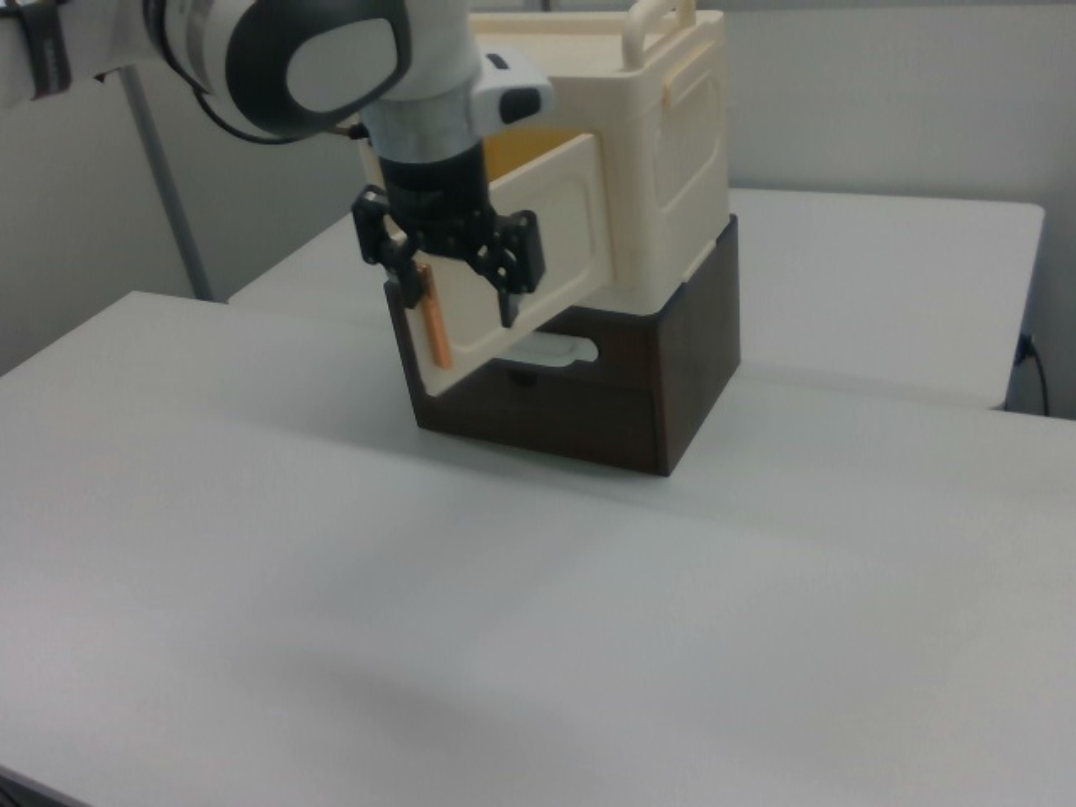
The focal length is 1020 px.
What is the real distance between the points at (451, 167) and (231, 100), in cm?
16.5
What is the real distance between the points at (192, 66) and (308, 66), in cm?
8.1
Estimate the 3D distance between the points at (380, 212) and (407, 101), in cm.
14.7
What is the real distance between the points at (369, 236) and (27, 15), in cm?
28.4
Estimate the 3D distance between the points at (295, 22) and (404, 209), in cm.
18.9
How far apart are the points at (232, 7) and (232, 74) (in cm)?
3.5
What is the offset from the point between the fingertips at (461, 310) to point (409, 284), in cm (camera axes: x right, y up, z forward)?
-4.2, 2.0, -0.8
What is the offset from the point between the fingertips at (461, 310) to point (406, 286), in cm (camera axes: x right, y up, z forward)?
-4.4, 1.8, -1.3
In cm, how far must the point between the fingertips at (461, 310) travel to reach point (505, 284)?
7.0
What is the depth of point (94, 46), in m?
0.60
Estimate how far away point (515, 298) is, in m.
0.79
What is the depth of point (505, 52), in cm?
71.1
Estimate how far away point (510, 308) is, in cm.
80.4
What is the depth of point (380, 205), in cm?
77.4
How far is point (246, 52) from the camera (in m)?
0.55
